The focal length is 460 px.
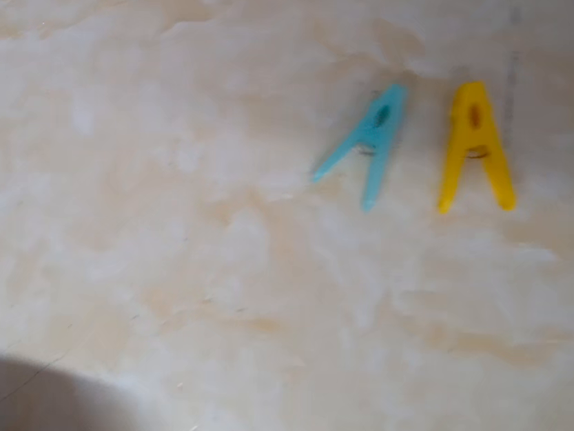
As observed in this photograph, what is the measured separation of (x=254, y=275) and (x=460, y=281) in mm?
94

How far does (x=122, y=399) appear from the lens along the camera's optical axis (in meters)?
0.235

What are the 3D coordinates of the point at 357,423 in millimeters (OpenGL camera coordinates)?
(31, -94, -239)

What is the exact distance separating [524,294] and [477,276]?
2.0 cm

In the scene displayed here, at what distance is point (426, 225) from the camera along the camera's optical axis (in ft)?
0.807

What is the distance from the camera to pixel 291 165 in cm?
24.6

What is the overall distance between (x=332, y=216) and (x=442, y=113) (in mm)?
67

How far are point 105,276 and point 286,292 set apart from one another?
97mm

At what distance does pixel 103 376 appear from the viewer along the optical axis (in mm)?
235

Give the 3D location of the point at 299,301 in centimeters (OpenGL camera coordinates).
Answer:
(0.4, -4.0, -24.2)

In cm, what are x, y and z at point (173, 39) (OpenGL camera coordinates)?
(-6.2, 9.0, -24.8)

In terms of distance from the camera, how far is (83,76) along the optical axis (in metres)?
0.245

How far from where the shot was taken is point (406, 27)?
0.828ft

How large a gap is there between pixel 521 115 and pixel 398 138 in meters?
0.053

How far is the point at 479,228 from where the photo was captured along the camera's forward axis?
0.809ft

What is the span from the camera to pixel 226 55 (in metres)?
0.249

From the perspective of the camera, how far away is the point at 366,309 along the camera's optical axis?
0.242m

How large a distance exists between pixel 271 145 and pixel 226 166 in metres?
0.025
